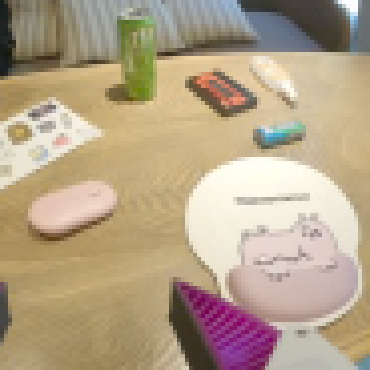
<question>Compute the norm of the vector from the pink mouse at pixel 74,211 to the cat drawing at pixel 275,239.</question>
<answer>Approx. 23.2 centimeters</answer>
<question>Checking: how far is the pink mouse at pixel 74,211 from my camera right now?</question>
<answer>Approx. 38.7 centimeters</answer>
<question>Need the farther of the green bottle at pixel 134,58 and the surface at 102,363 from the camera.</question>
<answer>The green bottle at pixel 134,58</answer>
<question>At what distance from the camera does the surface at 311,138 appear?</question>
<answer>Approx. 53.4 centimeters</answer>
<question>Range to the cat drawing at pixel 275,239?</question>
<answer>Approx. 39.0 centimeters</answer>
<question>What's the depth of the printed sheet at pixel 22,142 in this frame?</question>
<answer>Approx. 49.0 centimeters</answer>
